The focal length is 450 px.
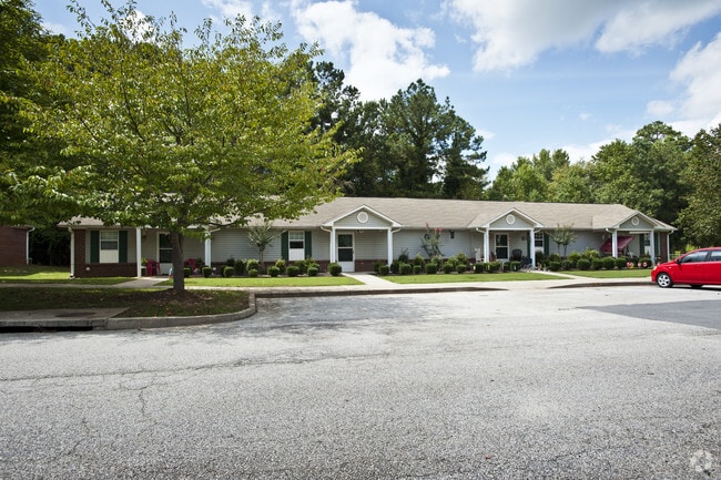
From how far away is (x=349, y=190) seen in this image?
43094 mm

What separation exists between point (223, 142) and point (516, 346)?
7.85m

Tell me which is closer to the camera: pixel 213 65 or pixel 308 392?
pixel 308 392

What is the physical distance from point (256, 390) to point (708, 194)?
4321 cm

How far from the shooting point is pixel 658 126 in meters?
65.9

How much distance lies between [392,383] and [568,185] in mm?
56232

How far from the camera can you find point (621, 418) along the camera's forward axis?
391 cm

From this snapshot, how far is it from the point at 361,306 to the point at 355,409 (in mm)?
8537

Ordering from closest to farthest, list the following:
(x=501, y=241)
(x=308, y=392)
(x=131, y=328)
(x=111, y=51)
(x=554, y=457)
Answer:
(x=554, y=457)
(x=308, y=392)
(x=131, y=328)
(x=111, y=51)
(x=501, y=241)

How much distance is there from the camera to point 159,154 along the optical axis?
393 inches

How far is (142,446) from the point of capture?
3398mm

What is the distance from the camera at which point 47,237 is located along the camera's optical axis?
32688mm

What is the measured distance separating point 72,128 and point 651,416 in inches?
449

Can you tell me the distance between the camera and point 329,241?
1021 inches

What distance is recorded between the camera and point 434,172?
4775 centimetres

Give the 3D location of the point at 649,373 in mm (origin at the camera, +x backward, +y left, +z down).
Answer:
(-5312, -3385, 1560)

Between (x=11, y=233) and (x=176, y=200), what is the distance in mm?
27926

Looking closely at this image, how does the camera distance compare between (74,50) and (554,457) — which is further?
(74,50)

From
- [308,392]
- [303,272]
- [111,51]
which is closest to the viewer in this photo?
[308,392]

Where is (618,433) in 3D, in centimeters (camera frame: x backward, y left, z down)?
(-359, -204, 154)

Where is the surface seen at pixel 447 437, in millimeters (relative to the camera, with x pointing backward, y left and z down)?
(-3521, -676, 1533)

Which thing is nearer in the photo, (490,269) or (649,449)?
(649,449)

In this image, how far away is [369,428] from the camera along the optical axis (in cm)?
371
